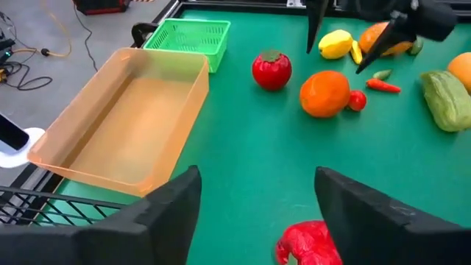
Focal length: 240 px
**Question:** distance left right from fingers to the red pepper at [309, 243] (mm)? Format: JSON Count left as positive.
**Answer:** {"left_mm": -61}

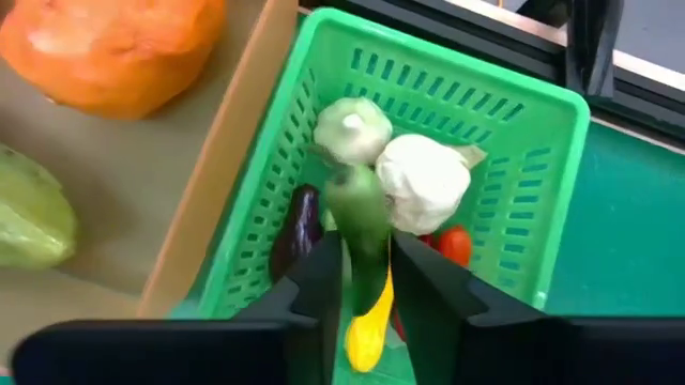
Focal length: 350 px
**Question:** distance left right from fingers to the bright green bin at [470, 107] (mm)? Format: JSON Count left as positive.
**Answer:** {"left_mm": -46}

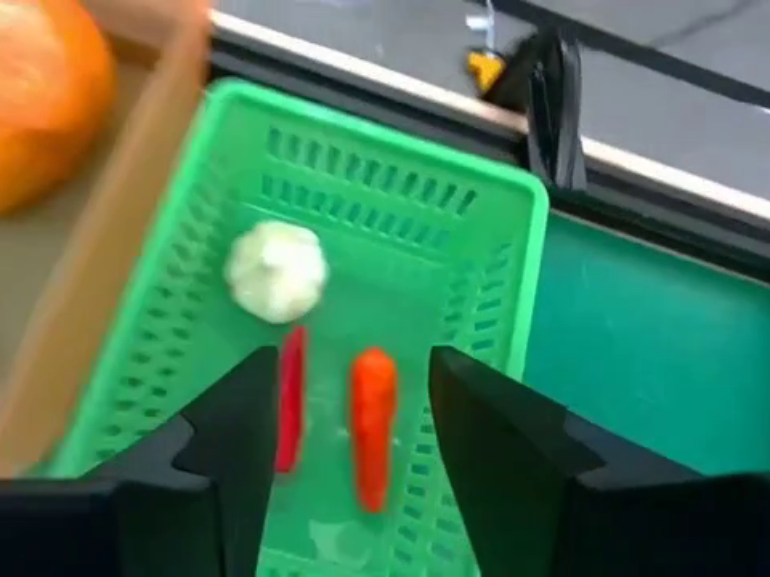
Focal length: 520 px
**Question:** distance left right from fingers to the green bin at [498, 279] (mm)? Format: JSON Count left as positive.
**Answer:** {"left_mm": -50}

